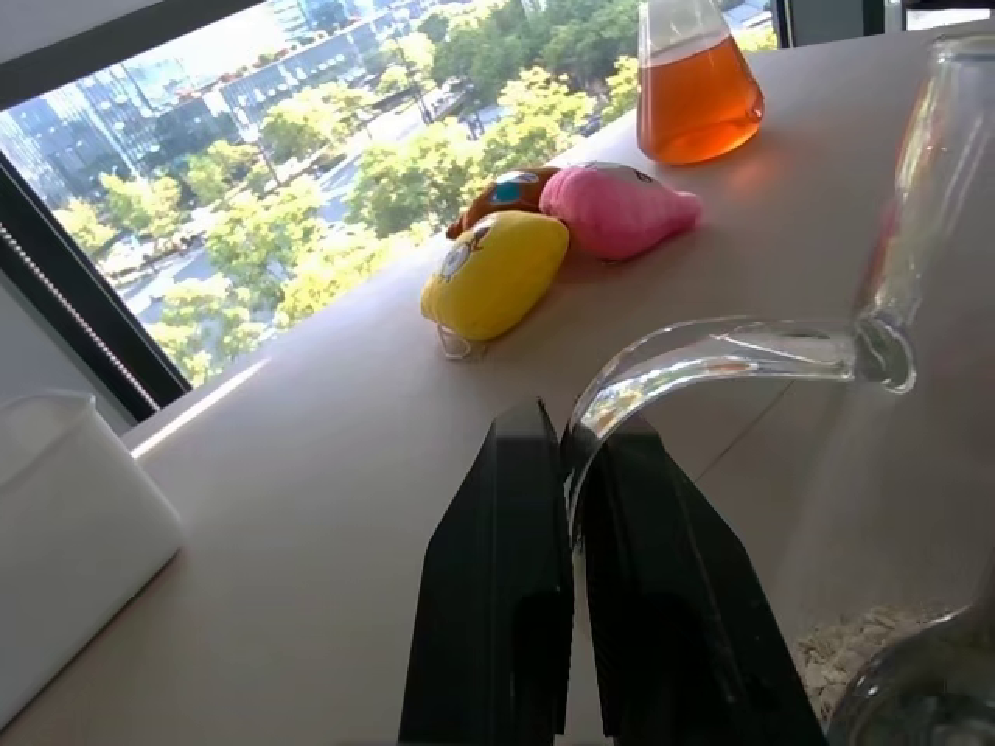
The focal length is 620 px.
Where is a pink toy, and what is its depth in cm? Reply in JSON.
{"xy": [614, 209], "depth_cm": 35.3}
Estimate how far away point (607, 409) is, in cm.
8.4
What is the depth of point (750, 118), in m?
0.437
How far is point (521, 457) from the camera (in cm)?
7.6
